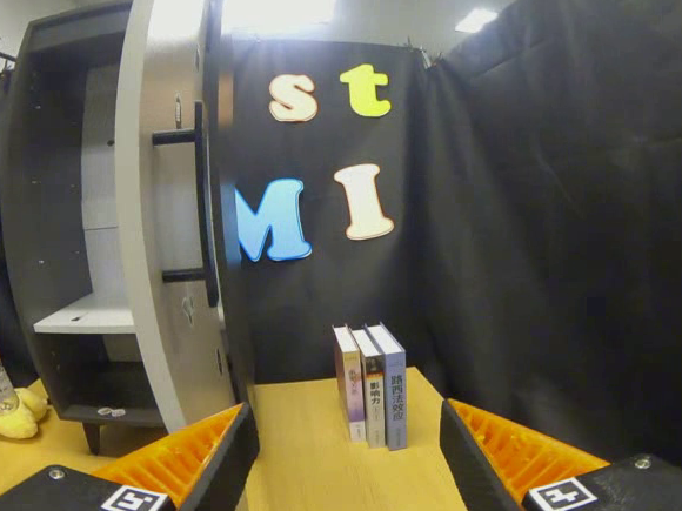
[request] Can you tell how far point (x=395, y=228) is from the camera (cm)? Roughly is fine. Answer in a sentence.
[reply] The z-distance from the camera to point (x=395, y=228) is 132 centimetres.
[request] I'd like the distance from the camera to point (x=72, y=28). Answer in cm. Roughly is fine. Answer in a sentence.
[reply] The distance from the camera to point (x=72, y=28) is 42 centimetres.
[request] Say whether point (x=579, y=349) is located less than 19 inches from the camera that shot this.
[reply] No
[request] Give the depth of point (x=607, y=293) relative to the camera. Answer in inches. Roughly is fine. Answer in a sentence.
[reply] The distance between the lens and point (x=607, y=293) is 27 inches.
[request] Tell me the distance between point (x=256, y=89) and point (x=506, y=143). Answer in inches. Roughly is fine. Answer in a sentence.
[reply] From point (x=256, y=89) to point (x=506, y=143) it is 36 inches.
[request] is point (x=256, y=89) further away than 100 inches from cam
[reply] No
